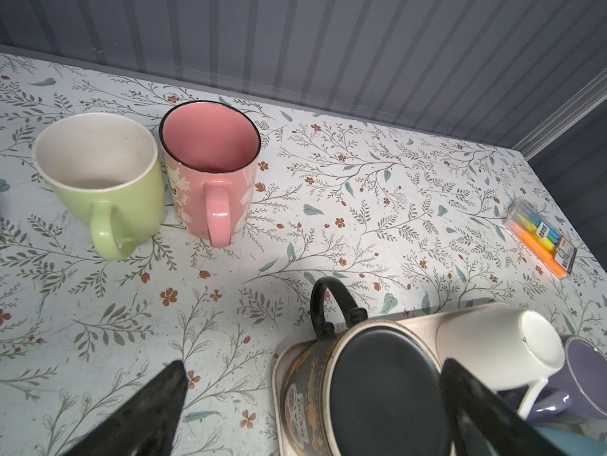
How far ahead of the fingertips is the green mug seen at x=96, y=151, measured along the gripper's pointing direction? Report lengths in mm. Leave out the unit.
188

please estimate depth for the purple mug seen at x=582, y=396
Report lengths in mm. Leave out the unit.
256

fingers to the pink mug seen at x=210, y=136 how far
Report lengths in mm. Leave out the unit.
259

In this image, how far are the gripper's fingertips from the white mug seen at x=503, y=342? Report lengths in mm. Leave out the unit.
253

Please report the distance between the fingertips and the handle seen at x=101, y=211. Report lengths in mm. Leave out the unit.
199

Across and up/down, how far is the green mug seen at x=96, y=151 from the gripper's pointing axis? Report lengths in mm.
202 to the left; 41 up

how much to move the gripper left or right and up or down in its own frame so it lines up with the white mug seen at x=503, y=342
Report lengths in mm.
191 to the right; 120 down

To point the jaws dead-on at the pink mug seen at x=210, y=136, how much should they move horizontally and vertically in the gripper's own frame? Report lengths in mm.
108 to the left; 46 up

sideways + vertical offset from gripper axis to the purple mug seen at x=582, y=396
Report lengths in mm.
272 to the right; 167 down

